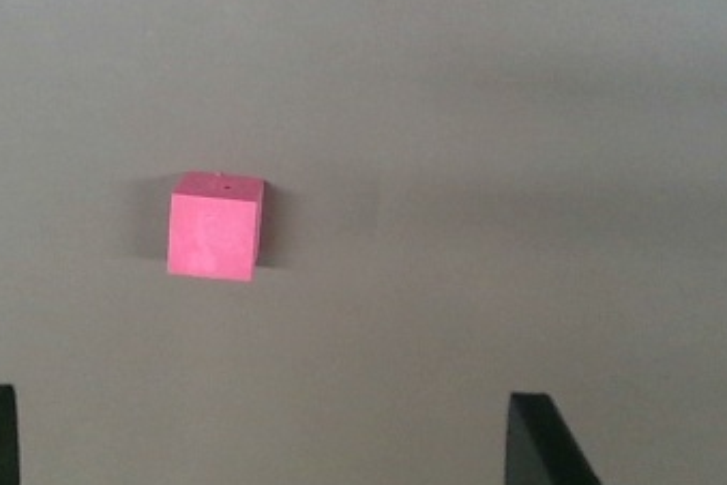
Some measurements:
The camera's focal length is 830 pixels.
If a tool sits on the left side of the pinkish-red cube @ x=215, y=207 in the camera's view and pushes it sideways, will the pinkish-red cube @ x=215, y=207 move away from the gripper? No
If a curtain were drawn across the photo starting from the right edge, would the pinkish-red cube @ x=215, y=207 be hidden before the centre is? No
